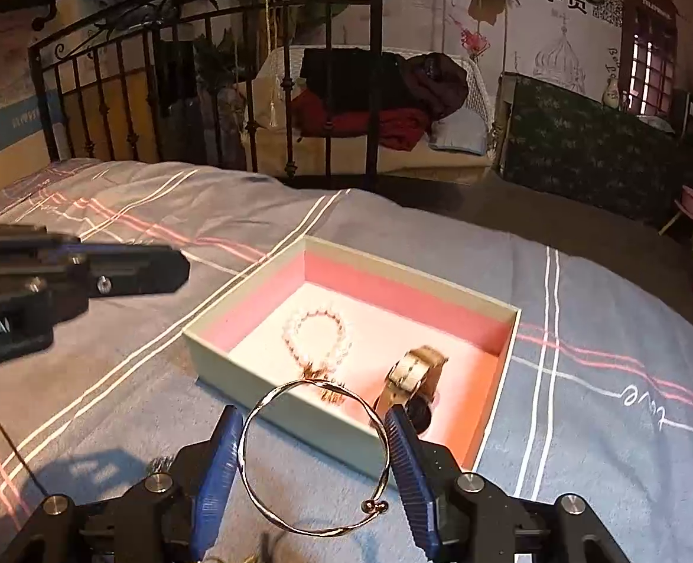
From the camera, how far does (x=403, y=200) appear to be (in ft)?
5.901

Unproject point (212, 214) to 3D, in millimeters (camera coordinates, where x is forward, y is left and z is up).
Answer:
(497, 191, 101)

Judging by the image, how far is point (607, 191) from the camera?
200.6 cm

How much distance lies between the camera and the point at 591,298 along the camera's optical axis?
34.8 centimetres

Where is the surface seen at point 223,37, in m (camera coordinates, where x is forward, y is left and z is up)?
(1.967, 0.777, 1.694)

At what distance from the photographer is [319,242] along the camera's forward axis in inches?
12.66

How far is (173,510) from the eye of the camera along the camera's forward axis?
0.201ft

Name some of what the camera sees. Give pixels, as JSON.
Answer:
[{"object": "bangle", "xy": [313, 458]}]

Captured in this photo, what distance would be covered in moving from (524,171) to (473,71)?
0.816 meters

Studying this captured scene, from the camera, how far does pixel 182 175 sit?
0.605 metres

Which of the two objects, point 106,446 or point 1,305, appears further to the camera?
point 106,446

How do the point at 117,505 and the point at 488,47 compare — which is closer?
the point at 117,505

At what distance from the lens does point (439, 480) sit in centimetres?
7.8

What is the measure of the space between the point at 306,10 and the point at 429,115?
125.1 cm

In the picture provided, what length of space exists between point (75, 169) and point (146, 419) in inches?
36.65

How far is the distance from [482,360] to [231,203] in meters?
0.416

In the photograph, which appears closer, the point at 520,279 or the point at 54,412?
the point at 54,412

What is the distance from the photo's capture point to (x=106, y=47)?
0.819m
